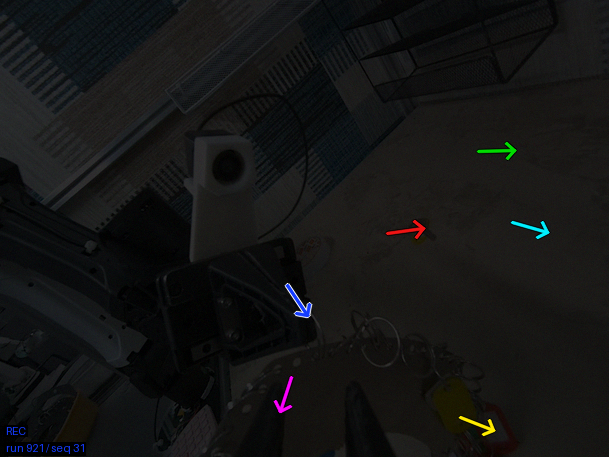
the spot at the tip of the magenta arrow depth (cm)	8
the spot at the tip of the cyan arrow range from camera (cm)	30
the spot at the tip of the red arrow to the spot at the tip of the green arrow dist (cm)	17
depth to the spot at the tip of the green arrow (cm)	41
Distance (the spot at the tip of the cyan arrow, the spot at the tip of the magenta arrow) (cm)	35
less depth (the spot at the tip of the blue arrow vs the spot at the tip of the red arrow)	spot at the tip of the blue arrow
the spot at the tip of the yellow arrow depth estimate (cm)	21
